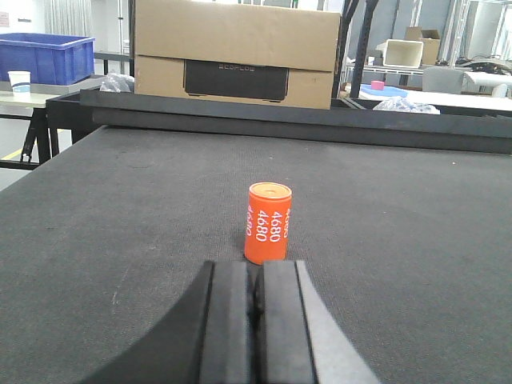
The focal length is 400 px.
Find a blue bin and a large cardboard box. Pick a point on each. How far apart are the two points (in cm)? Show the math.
Blue bin: at (48, 56), depth ≈ 142.7 cm
Large cardboard box: at (236, 53), depth ≈ 89.4 cm
Difference across the image ≈ 70.3 cm
Depth difference = 142.7 - 89.4 = 53.3 cm
Straight-line distance = √(difference across the image² + depth difference²) = √(70.3² + 53.3²) = 88.2 cm
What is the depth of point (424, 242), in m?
0.499
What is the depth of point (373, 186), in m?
0.683
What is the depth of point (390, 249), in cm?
47.6
